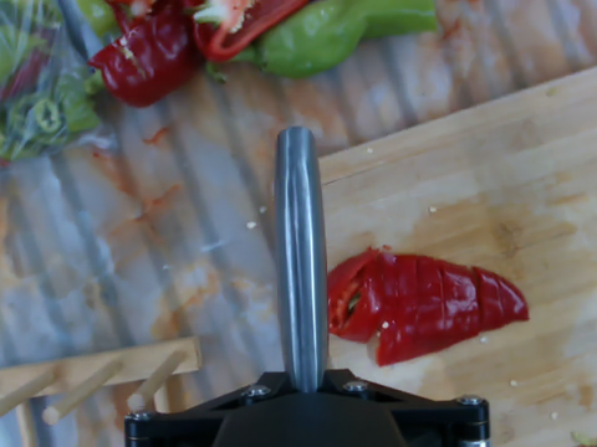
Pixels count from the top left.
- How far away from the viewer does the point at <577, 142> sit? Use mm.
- 373mm
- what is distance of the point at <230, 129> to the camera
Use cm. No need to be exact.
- 40cm
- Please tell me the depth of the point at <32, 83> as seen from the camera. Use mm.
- 374mm
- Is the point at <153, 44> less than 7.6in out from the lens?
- nope
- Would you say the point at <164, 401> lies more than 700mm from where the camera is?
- nope
